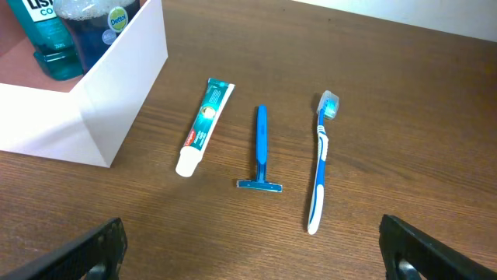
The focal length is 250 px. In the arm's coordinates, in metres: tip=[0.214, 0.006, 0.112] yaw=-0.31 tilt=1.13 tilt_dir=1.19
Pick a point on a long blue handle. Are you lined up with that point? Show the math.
Long blue handle: at (261, 134)
Spot straight below the gripper: below the image
Error right in the image ≈ 0.030 m
Error up in the image ≈ 0.142 m
Image right, in the arm's axes = (cos(yaw), sin(yaw)) = (cos(-0.31), sin(-0.31)) = (0.952, -0.305)
Image up, in the arm's axes = (-sin(yaw), cos(yaw)) = (0.305, 0.952)
Move = error right × image right + error up × image up = 0.030 × (0.952, -0.305) + 0.142 × (0.305, 0.952) = (0.072, 0.126) m
New position = tip + move = (0.214, 0.006) + (0.072, 0.126) = (0.286, 0.132) m
Distance to move = √(0.072² + 0.126²) = 0.145 m
Lined up (within 0.02 m)? 0.145 ≥ 0.02, so no
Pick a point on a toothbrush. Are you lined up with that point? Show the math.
Toothbrush: at (328, 102)
Spot straight below the gripper: below the image
Error right in the image ≈ 0.120 m
Error up in the image ≈ 0.209 m
Image right, in the arm's axes = (cos(yaw), sin(yaw)) = (cos(-0.31), sin(-0.31)) = (0.952, -0.305)
Image up, in the arm's axes = (-sin(yaw), cos(yaw)) = (0.305, 0.952)
Move = error right × image right + error up × image up = 0.120 × (0.952, -0.305) + 0.209 × (0.305, 0.952) = (0.178, 0.162) m
New position = tip + move = (0.214, 0.006) + (0.178, 0.162) = (0.392, 0.168) m
Distance to move = √(0.178² + 0.162²) = 0.241 m
Lined up (within 0.02 m)? 0.241 ≥ 0.02, so no
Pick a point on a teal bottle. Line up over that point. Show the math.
Teal bottle: at (45, 30)
Spot straight below the gripper: below the image
Error right in the image ≈ -0.201 m
Error up in the image ≈ 0.214 m
Image right, in the arm's axes = (cos(yaw), sin(yaw)) = (cos(-0.31), sin(-0.31)) = (0.952, -0.305)
Image up, in the arm's axes = (-sin(yaw), cos(yaw)) = (0.305, 0.952)
Move = error right × image right + error up × image up = -0.201 × (0.952, -0.305) + 0.214 × (0.305, 0.952) = (-0.126, 0.265) m
New position = tip + move = (0.214, 0.006) + (-0.126, 0.265) = (0.088, 0.271) m
Distance to move = √((-0.126)² + 0.265²) = 0.293 m
Lined up already (within 0.02 m)? 0.293 ≥ 0.02, so no
